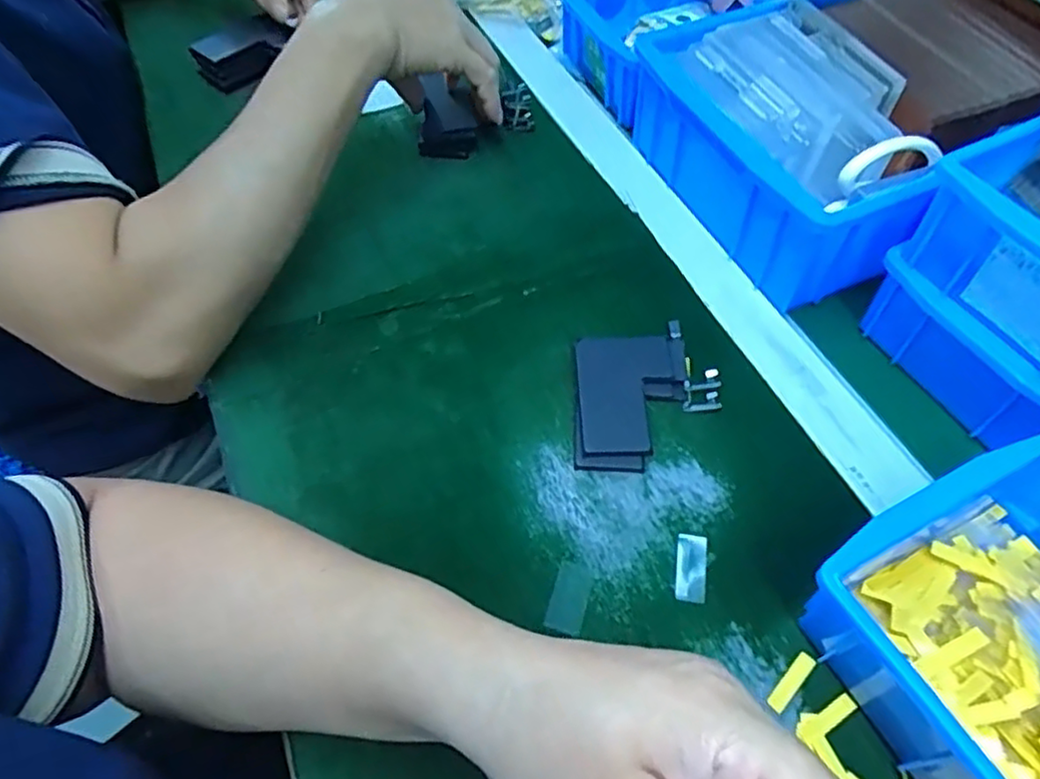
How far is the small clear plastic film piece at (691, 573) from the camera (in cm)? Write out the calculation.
Endpoints: (693, 534), (689, 602)
Real size: about 3.3 cm
Size in the image = sqrt((693 - 689)^2 + (602 - 534)^2) = 68 px
Focal length: about 660 px
Distance from the camera = focal length * real size / size in the image = 660 * 3.3 / 68 = 32.0 cm
